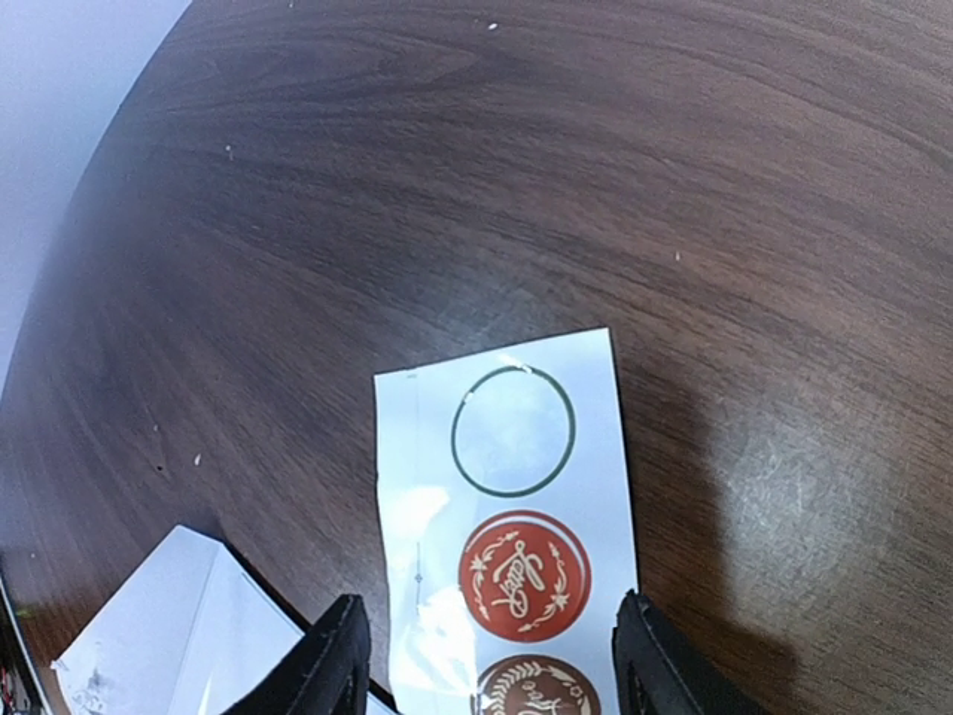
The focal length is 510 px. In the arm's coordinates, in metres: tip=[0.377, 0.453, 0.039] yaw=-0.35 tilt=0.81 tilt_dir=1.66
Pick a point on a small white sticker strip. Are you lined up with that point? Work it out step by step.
Small white sticker strip: at (505, 475)
Spot straight below the gripper: (528, 606)
Gap right in the image: about -0.005 m
Gap up in the image: about 0.032 m
Image right, in the arm's axes = (cos(yaw), sin(yaw)) = (cos(-0.35), sin(-0.35)) = (0.939, -0.343)
Image up, in the arm's axes = (-sin(yaw), cos(yaw)) = (0.343, 0.939)
Move = gap right * image right + gap up * image up = -0.005 * (0.939, -0.343) + 0.032 * (0.343, 0.939) = (0.006, 0.032) m
New position = tip + move = (0.377, 0.453) + (0.006, 0.032) = (0.383, 0.485) m
Distance to move = sqrt(0.006^2 + 0.032^2) = 0.033 m
Lined up (within 0.02 m)? 0.033 >= 0.02, so no
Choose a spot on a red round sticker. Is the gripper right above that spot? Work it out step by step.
Red round sticker: at (524, 577)
Spot straight below the gripper: (528, 606)
Gap right in the image: about -0.001 m
Gap up in the image: about 0.007 m
Image right, in the arm's axes = (cos(yaw), sin(yaw)) = (cos(-0.35), sin(-0.35)) = (0.939, -0.343)
Image up, in the arm's axes = (-sin(yaw), cos(yaw)) = (0.343, 0.939)
Move = gap right * image right + gap up * image up = -0.001 * (0.939, -0.343) + 0.007 * (0.343, 0.939) = (0.001, 0.007) m
New position = tip + move = (0.377, 0.453) + (0.001, 0.007) = (0.378, 0.460) m
Distance to move = sqrt(0.001^2 + 0.007^2) = 0.007 m
Lined up (within 0.02 m)? 0.007 < 0.02, so yes
